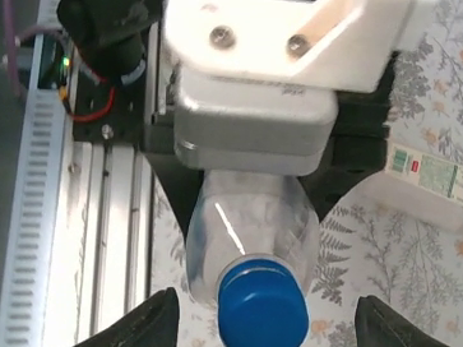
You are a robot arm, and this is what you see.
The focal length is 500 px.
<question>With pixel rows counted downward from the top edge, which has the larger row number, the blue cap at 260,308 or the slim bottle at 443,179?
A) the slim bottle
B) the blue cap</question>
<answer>B</answer>
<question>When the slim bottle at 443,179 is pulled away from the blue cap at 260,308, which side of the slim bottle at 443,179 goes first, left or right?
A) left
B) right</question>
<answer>B</answer>
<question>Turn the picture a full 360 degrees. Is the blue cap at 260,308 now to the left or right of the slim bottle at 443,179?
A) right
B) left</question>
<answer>B</answer>
